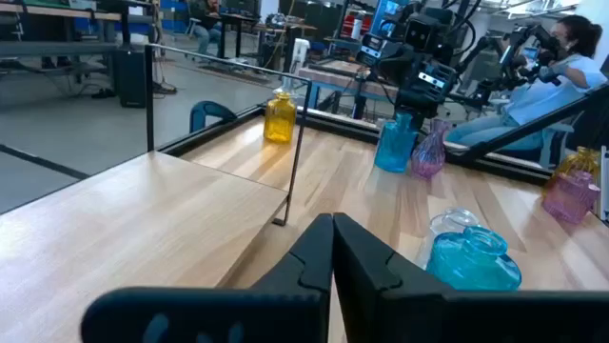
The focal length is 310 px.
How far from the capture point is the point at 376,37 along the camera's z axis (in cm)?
56.5

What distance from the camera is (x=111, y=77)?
3.310 meters

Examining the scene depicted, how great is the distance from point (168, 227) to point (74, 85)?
13.939ft

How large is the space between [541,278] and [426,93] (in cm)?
31.5

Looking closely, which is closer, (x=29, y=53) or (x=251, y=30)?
(x=29, y=53)

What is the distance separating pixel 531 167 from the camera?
70.3cm

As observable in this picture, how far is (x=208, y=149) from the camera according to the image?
1.828ft

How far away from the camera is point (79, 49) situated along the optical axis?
3094mm

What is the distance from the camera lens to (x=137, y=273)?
0.758 feet

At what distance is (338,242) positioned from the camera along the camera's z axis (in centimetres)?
8.6

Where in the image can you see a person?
(571,57)

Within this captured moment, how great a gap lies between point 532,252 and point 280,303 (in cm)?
51.6

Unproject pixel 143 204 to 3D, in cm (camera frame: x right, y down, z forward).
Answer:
(-16.3, 3.1, 30.6)

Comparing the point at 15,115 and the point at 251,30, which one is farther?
the point at 251,30

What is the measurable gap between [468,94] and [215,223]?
2.063 meters

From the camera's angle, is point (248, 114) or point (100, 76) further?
point (100, 76)

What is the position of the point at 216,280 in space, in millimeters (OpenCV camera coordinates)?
(-70, 82, 240)

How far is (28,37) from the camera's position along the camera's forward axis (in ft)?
9.267
